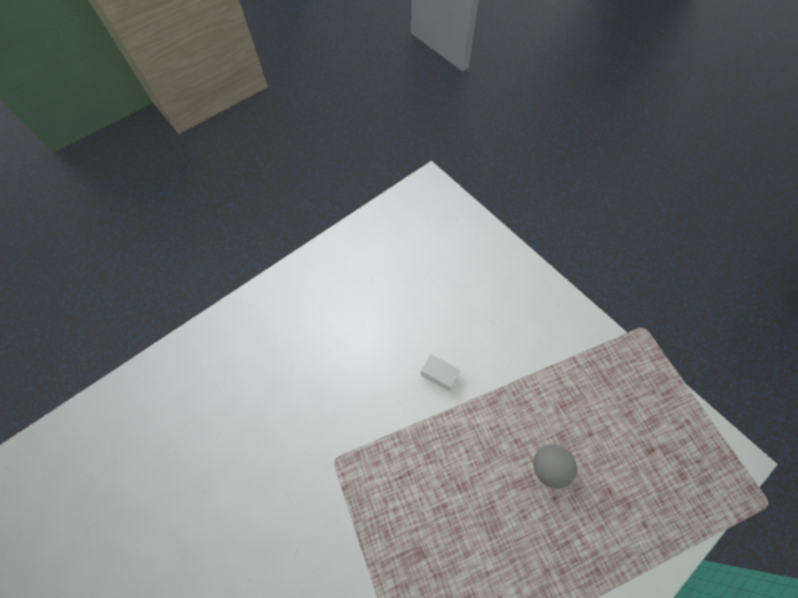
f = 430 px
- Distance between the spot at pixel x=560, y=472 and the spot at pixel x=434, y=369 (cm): 25.5 cm
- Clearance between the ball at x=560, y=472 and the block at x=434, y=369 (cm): 17.2 cm
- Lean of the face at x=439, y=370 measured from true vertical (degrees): 89°
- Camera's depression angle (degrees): 65°
